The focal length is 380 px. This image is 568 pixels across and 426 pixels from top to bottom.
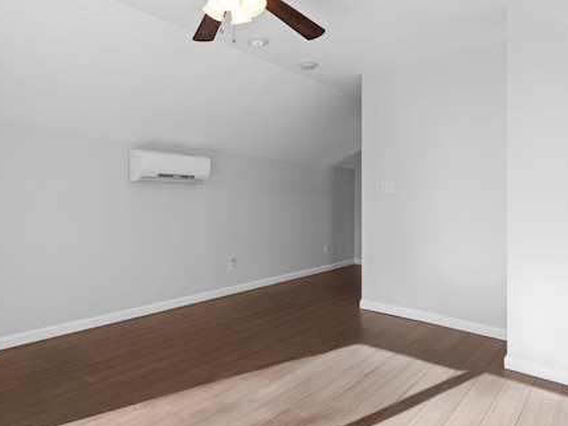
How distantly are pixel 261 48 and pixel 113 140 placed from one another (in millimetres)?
1674

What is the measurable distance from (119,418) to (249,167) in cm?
353

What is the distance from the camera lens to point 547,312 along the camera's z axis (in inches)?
106

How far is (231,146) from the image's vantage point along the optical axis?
4.68m

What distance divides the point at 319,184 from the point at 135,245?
344 centimetres

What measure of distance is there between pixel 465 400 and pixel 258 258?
3.26 meters

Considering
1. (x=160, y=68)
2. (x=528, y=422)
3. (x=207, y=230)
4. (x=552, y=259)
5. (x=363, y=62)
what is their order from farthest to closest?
(x=207, y=230)
(x=363, y=62)
(x=160, y=68)
(x=552, y=259)
(x=528, y=422)

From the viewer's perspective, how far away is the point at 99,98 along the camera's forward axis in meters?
3.18

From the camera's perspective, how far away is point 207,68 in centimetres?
347

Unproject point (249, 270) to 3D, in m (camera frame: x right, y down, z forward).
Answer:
(-0.48, 0.77, 5.12)

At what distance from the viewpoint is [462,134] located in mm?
3586

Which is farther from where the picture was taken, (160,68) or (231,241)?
(231,241)

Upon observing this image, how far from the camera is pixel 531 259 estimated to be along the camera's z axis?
273 cm

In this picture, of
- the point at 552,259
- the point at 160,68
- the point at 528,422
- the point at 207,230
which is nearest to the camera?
the point at 528,422

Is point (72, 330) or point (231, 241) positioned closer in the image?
point (72, 330)

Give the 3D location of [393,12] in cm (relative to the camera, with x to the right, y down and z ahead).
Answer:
(79, -147, 284)

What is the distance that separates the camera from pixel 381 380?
2.59 m

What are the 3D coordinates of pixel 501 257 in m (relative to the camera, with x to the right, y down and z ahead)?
(1.84, 0.38, 3.42)

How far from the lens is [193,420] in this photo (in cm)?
206

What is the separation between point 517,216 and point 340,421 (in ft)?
6.02

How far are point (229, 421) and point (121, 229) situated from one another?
7.64 feet

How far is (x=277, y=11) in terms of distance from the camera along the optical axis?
6.86 ft

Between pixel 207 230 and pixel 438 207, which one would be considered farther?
pixel 207 230
